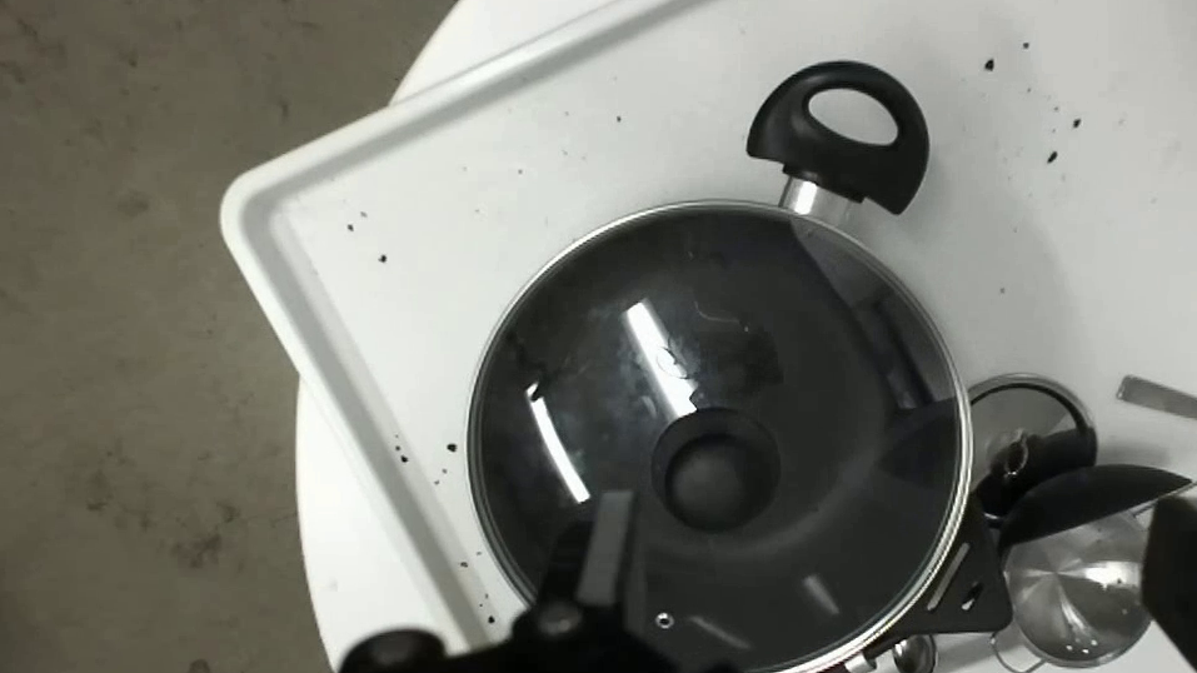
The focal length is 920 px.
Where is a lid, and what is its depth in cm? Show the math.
Pixel: (659, 350)
Edges: (495, 336), (956, 527)
Apparent size = sqrt((956 - 495)**2 + (527 - 336)**2) = 499 px
Real size ~ 24.9 cm
Distance = focal length * real size / apparent size = 920 * 24.9 / 499 = 45.9 cm
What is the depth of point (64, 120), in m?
1.271
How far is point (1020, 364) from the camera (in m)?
0.541
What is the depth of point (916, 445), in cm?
46.5
